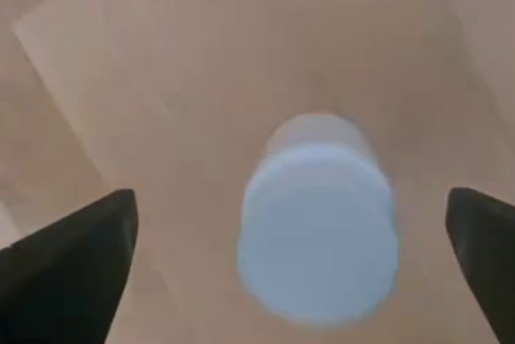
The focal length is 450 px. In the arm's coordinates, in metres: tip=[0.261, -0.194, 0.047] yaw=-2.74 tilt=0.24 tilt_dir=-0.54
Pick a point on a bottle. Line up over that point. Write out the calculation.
Bottle: at (320, 219)
Where the gripper would land: (286, 217)
Gap right in the picture ~ 0.009 m
Gap up in the picture ~ 0.003 m
Picture right, in the arm's axes = (cos(yaw), sin(yaw)) = (cos(-2.74), sin(-2.74)) = (-0.920, -0.391)
Picture up, in the arm's axes = (-sin(yaw), cos(yaw)) = (0.391, -0.920)
Move = gap right * picture right + gap up * picture up = 0.009 * (-0.920, -0.391) + 0.003 * (0.391, -0.920) = (-0.007, -0.006) m
Target = tip + move = (0.261, -0.194) + (-0.007, -0.006) = (0.254, -0.200) m
Length of the move = sqrt((-0.007)**2 + (-0.006)**2) = 0.009 m
Lined up before moving (within 0.02 m)? 0.009 < 0.02, so yes
